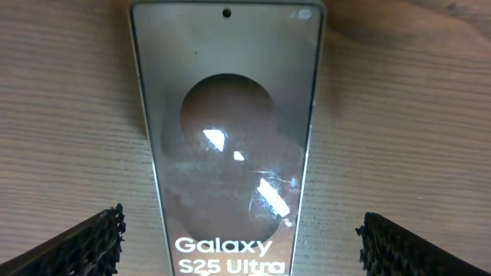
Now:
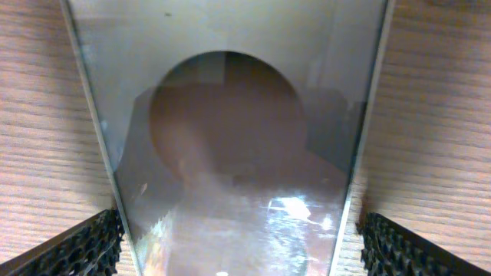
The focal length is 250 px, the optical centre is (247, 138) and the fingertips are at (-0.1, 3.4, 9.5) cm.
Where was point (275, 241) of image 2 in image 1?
[259, 195]
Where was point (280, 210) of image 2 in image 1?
[263, 173]
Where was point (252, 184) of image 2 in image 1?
[244, 156]
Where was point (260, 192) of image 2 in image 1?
[249, 161]
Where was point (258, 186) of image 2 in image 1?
[248, 157]
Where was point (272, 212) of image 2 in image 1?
[257, 174]
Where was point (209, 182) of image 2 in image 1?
[216, 155]
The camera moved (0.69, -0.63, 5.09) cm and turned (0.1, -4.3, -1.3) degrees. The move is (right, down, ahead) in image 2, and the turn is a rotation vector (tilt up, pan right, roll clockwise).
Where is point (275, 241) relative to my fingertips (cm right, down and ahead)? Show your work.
Same point in image 1: (259, 195)
Lens distortion: small
Without the rotation = (259, 195) rotated by (-0.1, 4.3, 1.3) degrees = (277, 196)
Shift in y = 196 − 241 = -45 px
Pixels from centre = 196 − 138 = 58 px
Depth = (focal length × move down − pixels from centre × move ahead) ÷ shift = (250 × (-0.63) − 58 × 5.09) ÷ (-45) = (-157.5 − 295.22) ÷ (-45) = -452.72 ÷ (-45) = 10.1 cm
Right of the camera = (x − centre x) × depth ÷ focal length = (275 − 247) × 10.1 ÷ 250 = 1.1 cm
Down from the camera = (y − centre y) × depth ÷ focal length = (241 − 138) × 10.1 ÷ 250 = 4.2 cm
From the fingertips = (right, down, depth) − fingertips = (1.1, 4.2, 10.1) − (-0.1, 3.4, 9.5) = (1.2, 0.8, 0.6) cm
Would closing now pinch that exact spot? yes
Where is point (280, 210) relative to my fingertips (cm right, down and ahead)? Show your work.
Same point in image 1: (263, 173)
Lens distortion: small
Without the rotation = (263, 173) rotated by (-0.1, 4.3, 1.3) degrees = (281, 174)
Shift in y = 174 − 210 = -36 px
Pixels from centre = 174 − 138 = 36 px
Depth = (focal length × move down − pixels from centre × move ahead) ÷ shift = (250 × (-0.63) − 36 × 5.09) ÷ (-36) = (-157.5 − 183.24) ÷ (-36) = -340.74 ÷ (-36) = 9.5 cm
Right of the camera = (x − centre x) × depth ÷ focal length = (280 − 247) × 9.5 ÷ 250 = 1.3 cm
Down from the camera = (y − centre y) × depth ÷ focal length = (210 − 138) × 9.5 ÷ 250 = 2.7 cm
From the fingertips = (right, down, depth) − fingertips = (1.3, 2.7, 9.5) − (-0.1, 3.4, 9.5) = (1.4, -0.7, 0.0) cm
Would closing now pinch that exact spot? yes
